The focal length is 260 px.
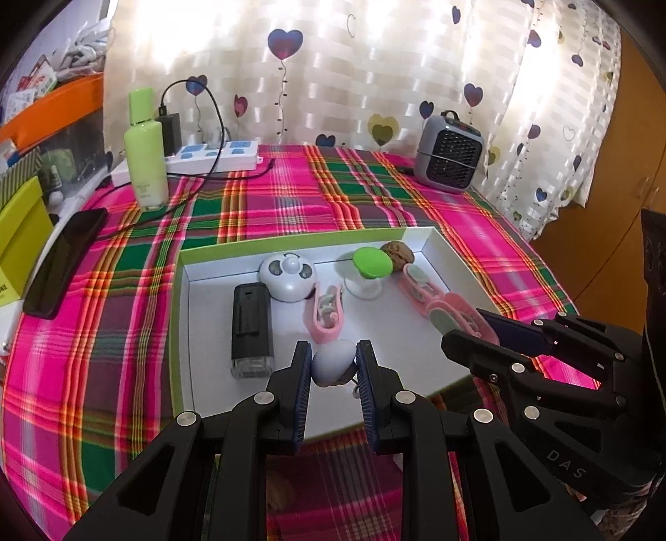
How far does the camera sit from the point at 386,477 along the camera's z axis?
4.83 inches

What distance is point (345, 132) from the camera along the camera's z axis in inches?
18.69

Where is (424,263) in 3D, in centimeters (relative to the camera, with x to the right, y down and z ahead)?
(9.7, -2.1, 25.7)

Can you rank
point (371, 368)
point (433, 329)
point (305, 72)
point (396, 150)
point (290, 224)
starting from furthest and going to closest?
point (396, 150) > point (305, 72) > point (290, 224) > point (433, 329) > point (371, 368)

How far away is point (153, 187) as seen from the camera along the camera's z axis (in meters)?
0.230

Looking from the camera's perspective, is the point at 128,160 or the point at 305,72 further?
the point at 305,72

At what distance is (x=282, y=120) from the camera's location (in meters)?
0.422

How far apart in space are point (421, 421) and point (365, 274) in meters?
0.137

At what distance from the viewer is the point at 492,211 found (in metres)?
0.410

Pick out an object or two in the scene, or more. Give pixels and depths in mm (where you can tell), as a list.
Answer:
- green bottle [145, 158]: 201 mm
- black phone [63, 262]
- small grey heater [450, 154]: 354 mm
- round white gadget [288, 277]: 190 mm
- green-walled white box [179, 325]: 146 mm
- walnut [280, 491]: 94 mm

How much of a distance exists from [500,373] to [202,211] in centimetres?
30.9

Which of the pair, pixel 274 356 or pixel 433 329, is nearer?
pixel 274 356

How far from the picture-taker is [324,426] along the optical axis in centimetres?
14.1

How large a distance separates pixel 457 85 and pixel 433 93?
0.108m

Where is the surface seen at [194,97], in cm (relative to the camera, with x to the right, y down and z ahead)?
(-27.2, -36.5, 35.0)

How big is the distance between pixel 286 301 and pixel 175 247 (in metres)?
0.129

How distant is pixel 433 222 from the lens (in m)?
0.316

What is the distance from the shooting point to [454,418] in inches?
2.73
